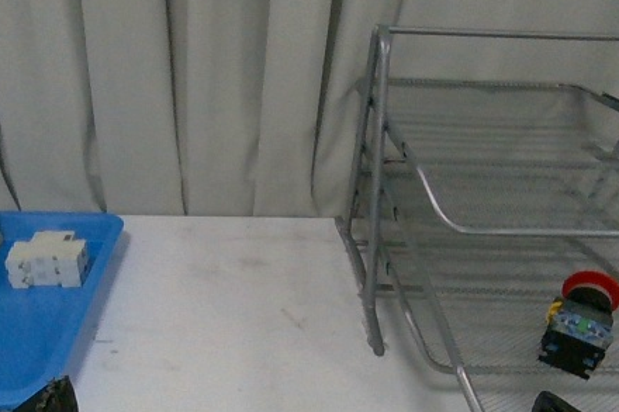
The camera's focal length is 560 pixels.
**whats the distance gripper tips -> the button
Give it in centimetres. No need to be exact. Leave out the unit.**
34

